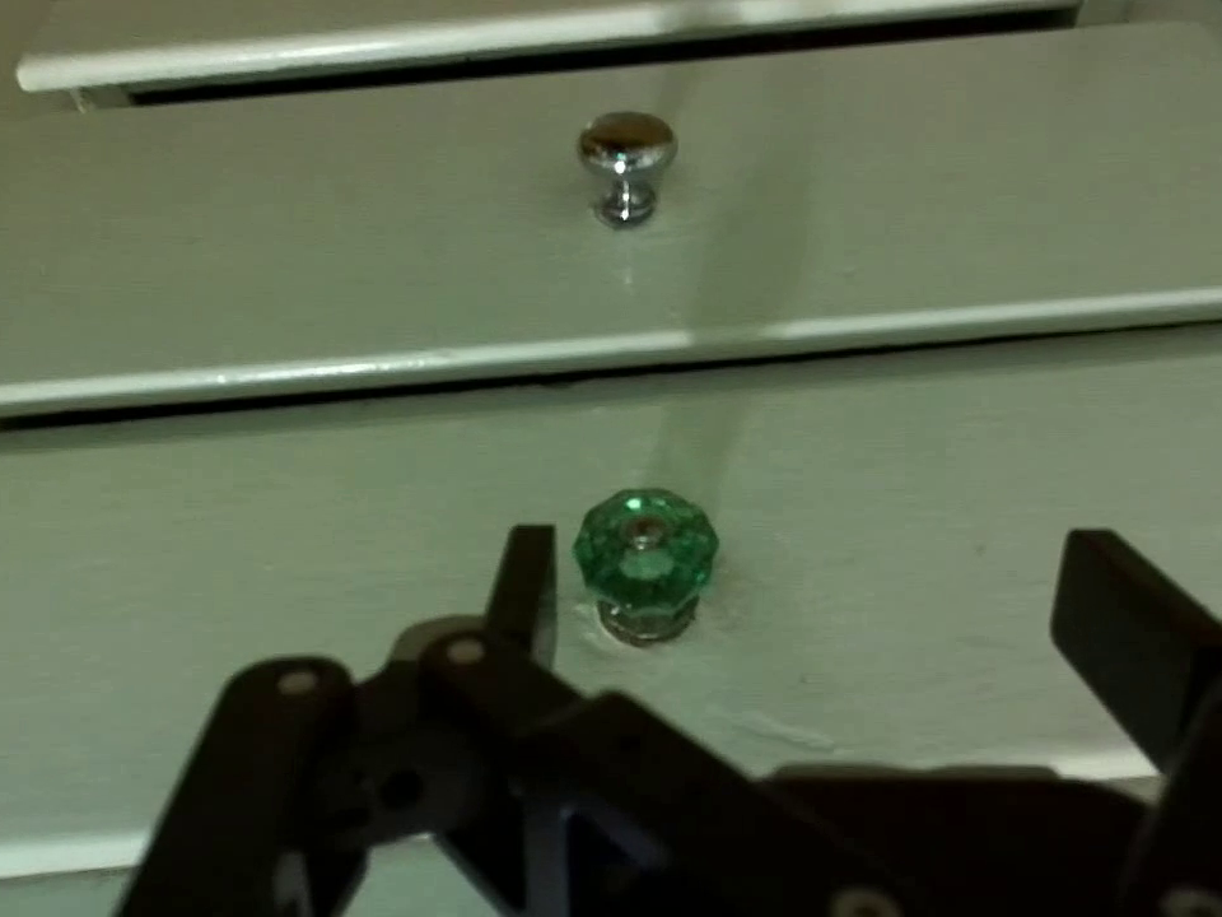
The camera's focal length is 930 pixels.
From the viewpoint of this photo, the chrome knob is 28 cm away.
